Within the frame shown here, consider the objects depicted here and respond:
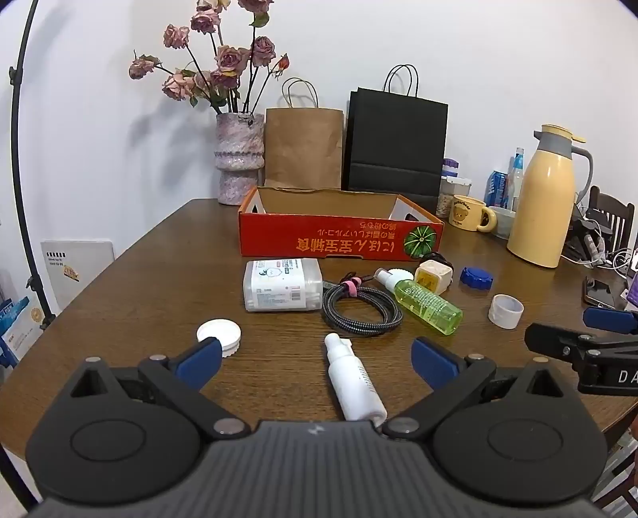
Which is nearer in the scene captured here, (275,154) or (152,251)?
(152,251)

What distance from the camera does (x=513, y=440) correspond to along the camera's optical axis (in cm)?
4.6

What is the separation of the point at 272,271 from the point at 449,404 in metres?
0.268

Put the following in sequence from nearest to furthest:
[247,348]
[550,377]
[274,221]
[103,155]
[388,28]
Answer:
[550,377] → [247,348] → [274,221] → [388,28] → [103,155]

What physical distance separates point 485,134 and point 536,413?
39.26 inches

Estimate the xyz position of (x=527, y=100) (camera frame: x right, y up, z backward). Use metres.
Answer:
(0.734, 0.579, -0.726)

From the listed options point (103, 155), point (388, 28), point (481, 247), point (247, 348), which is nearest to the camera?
point (247, 348)

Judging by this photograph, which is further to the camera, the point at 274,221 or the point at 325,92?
the point at 325,92

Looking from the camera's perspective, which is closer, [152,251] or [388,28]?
[152,251]

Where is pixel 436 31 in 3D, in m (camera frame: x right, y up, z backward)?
(0.359, 0.712, -0.641)

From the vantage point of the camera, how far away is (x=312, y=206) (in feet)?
2.148

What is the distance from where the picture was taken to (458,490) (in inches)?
1.49

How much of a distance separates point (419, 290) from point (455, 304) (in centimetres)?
8.1

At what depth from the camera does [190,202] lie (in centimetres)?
75.9

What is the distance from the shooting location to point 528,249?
0.530m

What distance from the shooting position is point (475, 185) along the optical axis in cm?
86.4

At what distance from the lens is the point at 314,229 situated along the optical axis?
1.445 feet

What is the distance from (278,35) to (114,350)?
839mm

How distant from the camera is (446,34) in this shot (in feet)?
2.108

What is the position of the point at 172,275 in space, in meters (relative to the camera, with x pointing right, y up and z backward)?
(-0.203, -0.013, -0.383)

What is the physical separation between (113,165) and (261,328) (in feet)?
2.804

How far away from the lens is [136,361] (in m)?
0.227

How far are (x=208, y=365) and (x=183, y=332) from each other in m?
0.184
